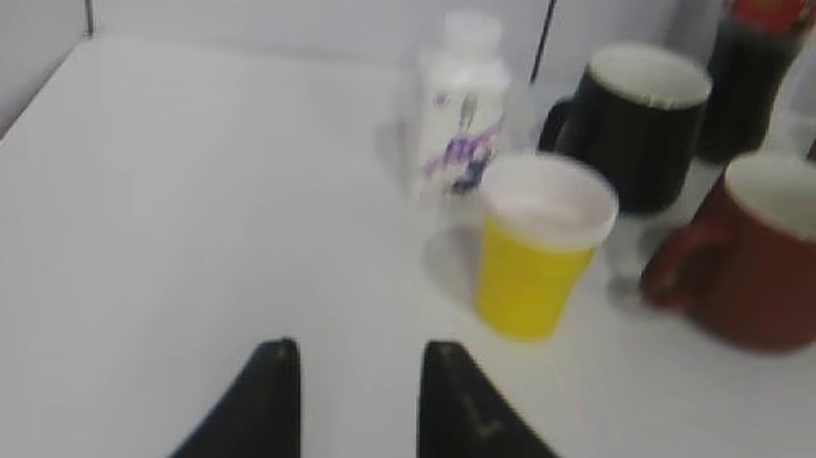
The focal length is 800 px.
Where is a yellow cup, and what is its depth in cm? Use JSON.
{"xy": [549, 204], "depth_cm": 45.8}
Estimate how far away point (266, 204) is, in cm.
53.4
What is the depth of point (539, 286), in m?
0.426
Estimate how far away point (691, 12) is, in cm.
64.6
